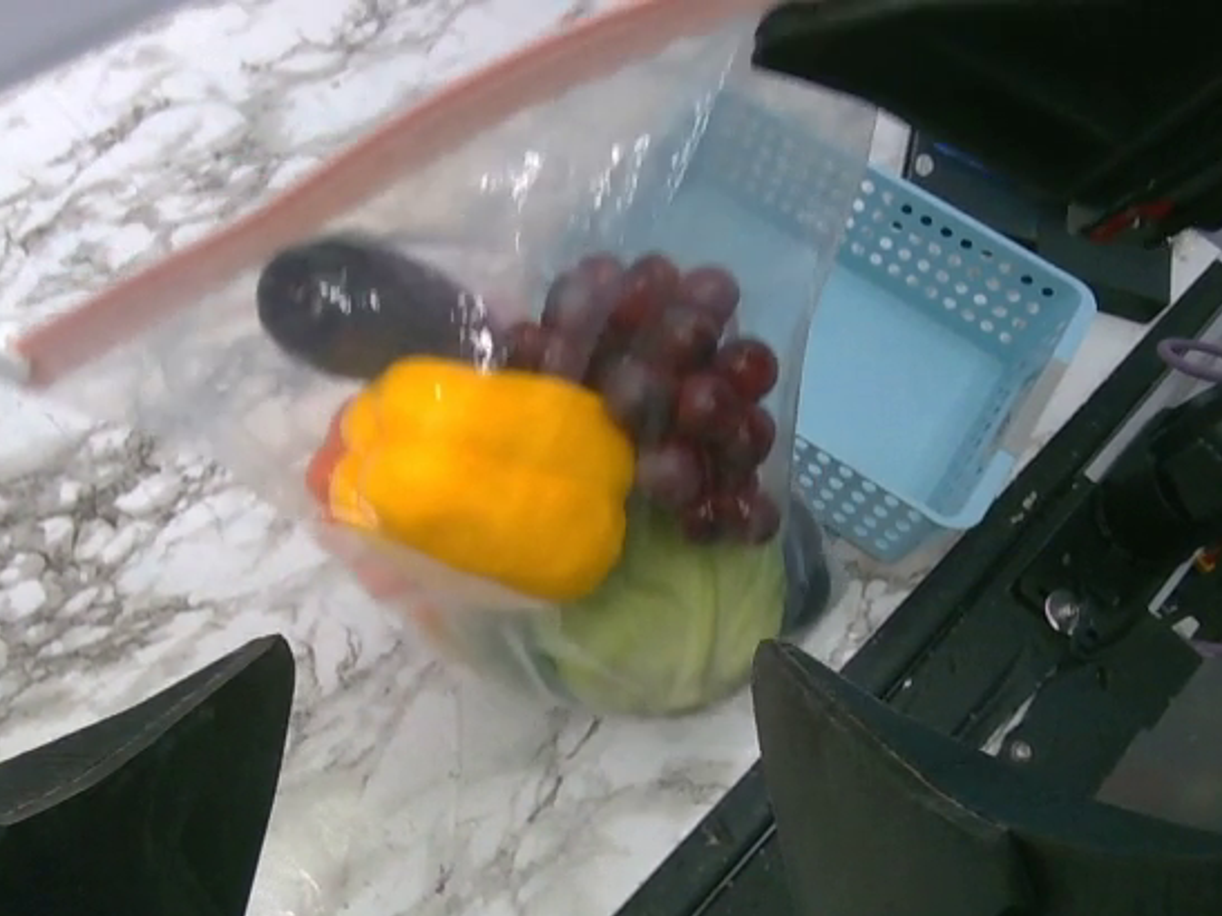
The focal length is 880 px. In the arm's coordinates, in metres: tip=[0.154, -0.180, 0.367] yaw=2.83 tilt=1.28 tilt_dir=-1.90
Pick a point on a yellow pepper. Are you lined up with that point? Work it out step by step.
Yellow pepper: pixel (497, 474)
Going straight down, the gripper lands at: (504, 842)
Offset right in the image ≈ -0.006 m
Offset up in the image ≈ 0.072 m
Image right, in the arm's axes = (cos(yaw), sin(yaw)) = (cos(2.83), sin(2.83)) = (-0.952, 0.307)
Image up, in the arm's axes = (-sin(yaw), cos(yaw)) = (-0.307, -0.952)
Move = offset right · image right + offset up · image up = -0.006 · (-0.952, 0.307) + 0.072 · (-0.307, -0.952) = (-0.016, -0.070) m
Target = tip + move = (0.154, -0.180) + (-0.016, -0.070) = (0.138, -0.250) m
Length of the move = √((-0.016)² + (-0.070)²) = 0.072 m
Lined up (within 0.02 m)? 0.072 ≥ 0.02, so no
